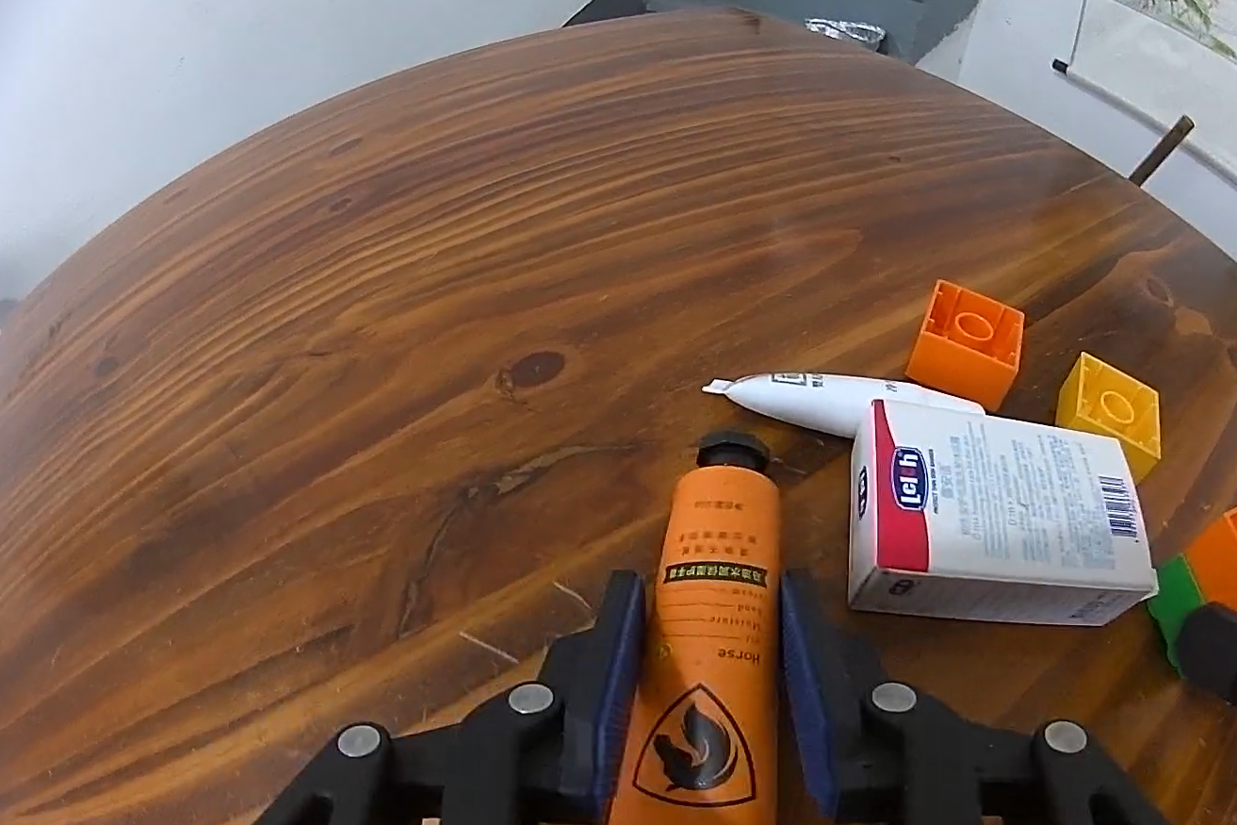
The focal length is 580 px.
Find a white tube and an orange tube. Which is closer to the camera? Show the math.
White tube: pixel (838, 400), depth ≈ 14.4 cm
Orange tube: pixel (710, 687), depth ≈ 9.7 cm
Compare the depths: 9.7 < 14.4
Closer: orange tube
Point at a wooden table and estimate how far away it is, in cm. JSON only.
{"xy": [338, 301], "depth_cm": 20.3}
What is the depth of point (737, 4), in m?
1.407
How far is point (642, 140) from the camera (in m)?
0.287
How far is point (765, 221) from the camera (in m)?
0.233
